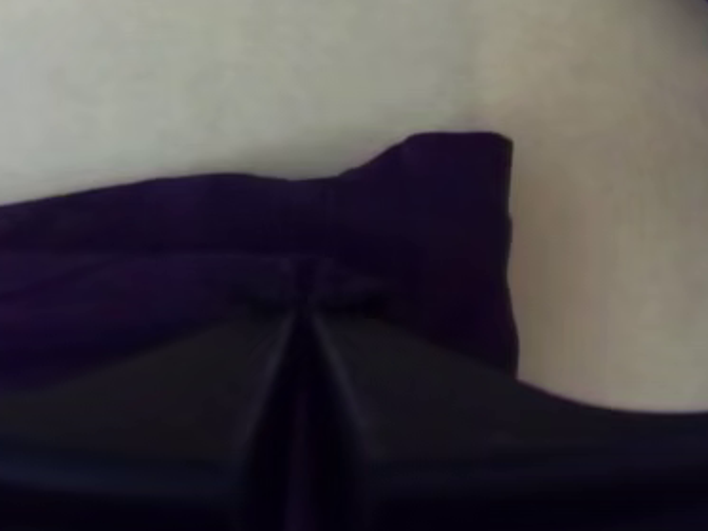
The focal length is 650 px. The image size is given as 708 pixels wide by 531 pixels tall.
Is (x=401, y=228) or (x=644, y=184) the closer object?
(x=401, y=228)

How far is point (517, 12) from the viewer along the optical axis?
0.563 ft

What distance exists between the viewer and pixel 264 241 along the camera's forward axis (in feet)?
0.50

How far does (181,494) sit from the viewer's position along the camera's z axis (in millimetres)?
42

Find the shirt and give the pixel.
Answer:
(23, 321)

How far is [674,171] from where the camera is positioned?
0.565ft

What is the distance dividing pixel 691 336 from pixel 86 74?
19.4 cm

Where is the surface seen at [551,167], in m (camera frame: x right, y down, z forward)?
(0.055, -0.025, 0.173)

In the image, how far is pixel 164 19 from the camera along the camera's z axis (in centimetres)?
17.4

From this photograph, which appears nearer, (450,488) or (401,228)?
(450,488)

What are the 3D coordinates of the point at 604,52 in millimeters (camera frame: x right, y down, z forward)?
(73, -59, 171)

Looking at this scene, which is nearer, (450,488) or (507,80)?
(450,488)

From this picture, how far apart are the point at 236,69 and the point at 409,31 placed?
0.05m

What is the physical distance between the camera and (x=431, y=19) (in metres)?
0.17

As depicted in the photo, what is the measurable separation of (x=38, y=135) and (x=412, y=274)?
116 mm

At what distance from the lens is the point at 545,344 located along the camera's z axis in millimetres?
174

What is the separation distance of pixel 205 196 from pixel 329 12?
0.06 meters

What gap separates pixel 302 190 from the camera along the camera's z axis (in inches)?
6.08
